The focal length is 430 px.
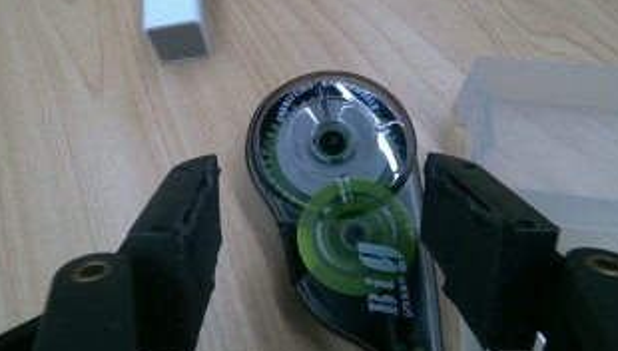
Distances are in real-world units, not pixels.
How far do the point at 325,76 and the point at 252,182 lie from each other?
0.040m

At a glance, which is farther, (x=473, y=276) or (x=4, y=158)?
(x=4, y=158)

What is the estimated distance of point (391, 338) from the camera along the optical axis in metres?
0.106

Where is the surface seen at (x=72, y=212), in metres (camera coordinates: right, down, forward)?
(-0.073, 0.011, 0.131)

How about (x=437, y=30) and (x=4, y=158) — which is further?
(x=437, y=30)

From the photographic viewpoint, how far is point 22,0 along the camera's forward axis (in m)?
0.165

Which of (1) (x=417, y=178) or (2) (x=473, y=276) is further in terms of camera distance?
(1) (x=417, y=178)

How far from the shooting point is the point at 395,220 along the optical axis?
0.381 ft

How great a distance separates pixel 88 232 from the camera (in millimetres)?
128

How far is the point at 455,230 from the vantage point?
84mm

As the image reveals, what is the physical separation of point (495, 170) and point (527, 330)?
0.072m

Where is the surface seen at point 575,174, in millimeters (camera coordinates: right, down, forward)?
(81, 0, 136)

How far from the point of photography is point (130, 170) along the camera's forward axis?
13.6 centimetres

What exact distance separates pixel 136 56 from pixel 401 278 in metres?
0.119

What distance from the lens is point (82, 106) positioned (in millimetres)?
146

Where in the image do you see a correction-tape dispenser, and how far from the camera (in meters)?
(339, 224), 0.115 meters

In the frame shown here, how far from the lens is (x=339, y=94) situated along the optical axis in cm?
13.0

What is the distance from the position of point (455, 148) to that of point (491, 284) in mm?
74
